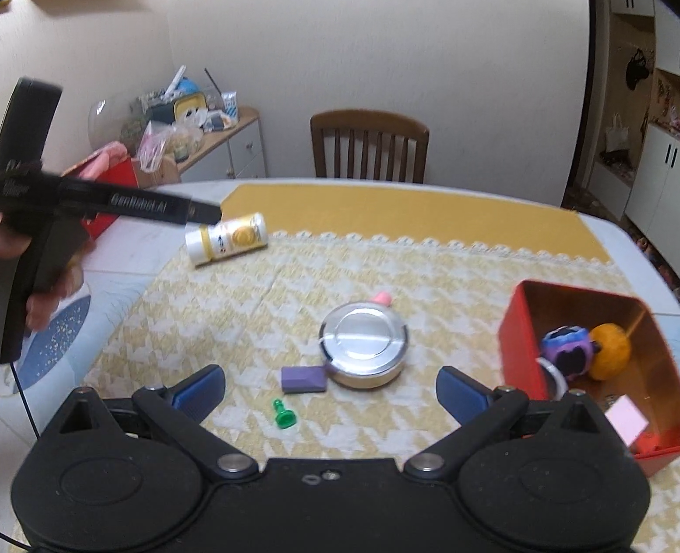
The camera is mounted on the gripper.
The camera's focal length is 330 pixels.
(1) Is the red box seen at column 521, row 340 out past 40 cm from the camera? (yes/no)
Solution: No.
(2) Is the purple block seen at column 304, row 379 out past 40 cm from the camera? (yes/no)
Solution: No.
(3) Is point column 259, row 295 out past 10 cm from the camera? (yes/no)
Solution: Yes.
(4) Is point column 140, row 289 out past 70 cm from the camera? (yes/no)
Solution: No.
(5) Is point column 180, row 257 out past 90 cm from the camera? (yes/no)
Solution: No.
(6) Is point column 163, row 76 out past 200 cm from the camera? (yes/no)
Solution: No.
